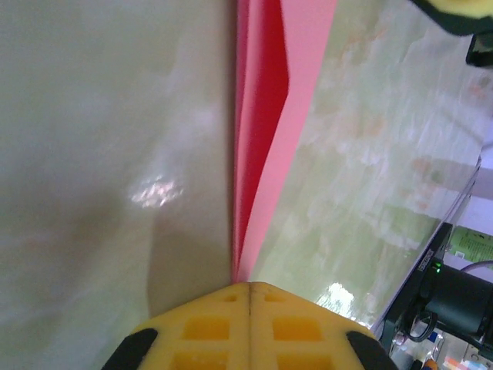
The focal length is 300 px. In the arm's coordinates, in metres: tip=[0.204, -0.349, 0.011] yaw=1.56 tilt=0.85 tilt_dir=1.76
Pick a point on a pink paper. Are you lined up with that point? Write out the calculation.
Pink paper: at (283, 34)
Going straight down, the gripper lands at: (250, 279)
Gap right in the image ~ 0.005 m
Gap up in the image ~ 0.070 m
Image right, in the arm's axes = (cos(yaw), sin(yaw)) = (cos(1.56), sin(1.56)) = (0.011, 1.000)
Image up, in the arm's axes = (-sin(yaw), cos(yaw)) = (-1.000, 0.011)
Move = gap right * image right + gap up * image up = 0.005 * (0.011, 1.000) + 0.070 * (-1.000, 0.011) = (-0.070, 0.006) m
Target = tip + move = (0.204, -0.349) + (-0.070, 0.006) = (0.134, -0.343) m
Distance to move = sqrt((-0.070)**2 + 0.006**2) = 0.070 m
Lined up (within 0.02 m)? 0.070 >= 0.02, so no
